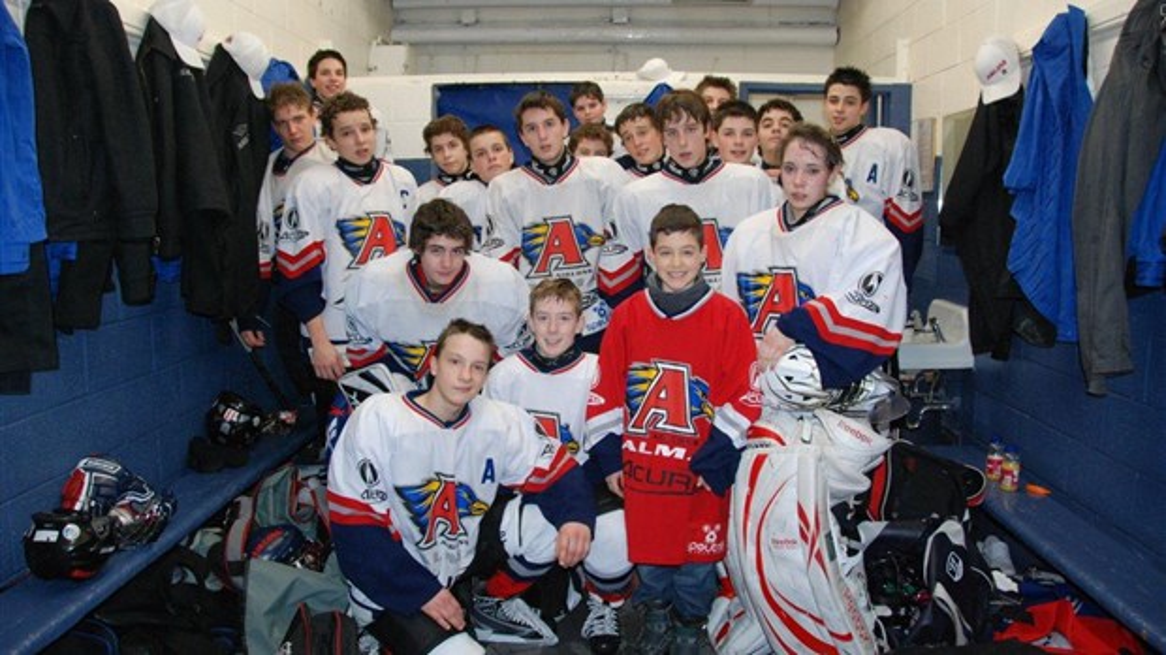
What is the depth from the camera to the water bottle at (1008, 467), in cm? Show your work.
Edges: (1012, 450), (1008, 492)
Physical span across the line of sight ≈ 14.1 cm
Span in the image = √((1012 - 1008)² + (492 - 450)²) = 42 px
Focal length ≈ 850 px
Depth = focal length × physical span / span in the image = 850 × 14.1 / 42 = 285.4 cm
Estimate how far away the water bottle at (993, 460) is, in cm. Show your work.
Edges: (996, 439), (991, 482)
Physical span across the line of sight ≈ 15.0 cm
Span in the image = √((996 - 991)² + (482 - 439)²) = 43 px
Depth = focal length × physical span / span in the image = 850 × 15.0 / 43 = 296.5 cm
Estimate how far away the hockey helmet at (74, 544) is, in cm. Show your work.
Edges: (23, 546), (114, 546)
Physical span across the line of sight ≈ 23.2 cm
Span in the image = 114 - 23 = 91 px
Depth = focal length × physical span / span in the image = 850 × 23.2 / 91 = 216.7 cm
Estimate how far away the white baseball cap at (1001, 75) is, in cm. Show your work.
Edges: (998, 36), (998, 101)
Physical span across the line of sight ≈ 21.5 cm
Span in the image = 101 - 36 = 65 px
Depth = focal length × physical span / span in the image = 850 × 21.5 / 65 = 281.2 cm
